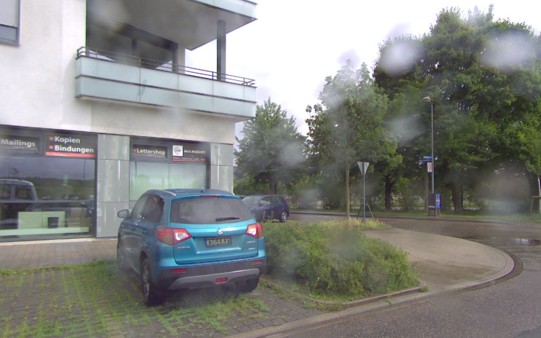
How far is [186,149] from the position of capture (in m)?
12.2

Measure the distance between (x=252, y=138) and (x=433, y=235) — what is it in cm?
2451

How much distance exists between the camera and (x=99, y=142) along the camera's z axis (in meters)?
10.5

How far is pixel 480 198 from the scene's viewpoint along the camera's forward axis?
139 feet

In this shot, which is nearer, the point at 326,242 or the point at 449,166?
the point at 326,242

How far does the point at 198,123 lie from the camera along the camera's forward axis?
1228cm

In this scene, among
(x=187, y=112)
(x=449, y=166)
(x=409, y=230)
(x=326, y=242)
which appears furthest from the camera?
(x=449, y=166)

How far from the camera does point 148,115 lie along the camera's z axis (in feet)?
37.2

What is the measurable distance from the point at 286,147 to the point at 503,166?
24.1 metres

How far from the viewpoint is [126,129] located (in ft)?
35.8

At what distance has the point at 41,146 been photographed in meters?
9.84

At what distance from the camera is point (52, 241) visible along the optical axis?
30.0 feet

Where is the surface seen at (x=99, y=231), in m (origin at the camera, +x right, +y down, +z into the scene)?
(-5.15, 1.80, 10.34)

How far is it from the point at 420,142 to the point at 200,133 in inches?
681

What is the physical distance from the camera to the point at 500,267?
7.47 m

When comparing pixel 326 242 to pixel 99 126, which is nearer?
pixel 326 242

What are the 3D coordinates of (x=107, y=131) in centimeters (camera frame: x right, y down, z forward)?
(-498, -111, 1065)

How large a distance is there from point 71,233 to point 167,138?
407 cm

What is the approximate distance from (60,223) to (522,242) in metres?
13.8

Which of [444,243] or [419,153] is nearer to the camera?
[444,243]

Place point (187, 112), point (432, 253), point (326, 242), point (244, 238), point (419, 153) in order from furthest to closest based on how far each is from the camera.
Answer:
point (419, 153) > point (187, 112) > point (432, 253) > point (326, 242) > point (244, 238)

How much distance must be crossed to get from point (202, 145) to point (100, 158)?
11.2 ft

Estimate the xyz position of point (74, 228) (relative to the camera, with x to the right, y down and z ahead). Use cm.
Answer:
(-595, 173, 1042)
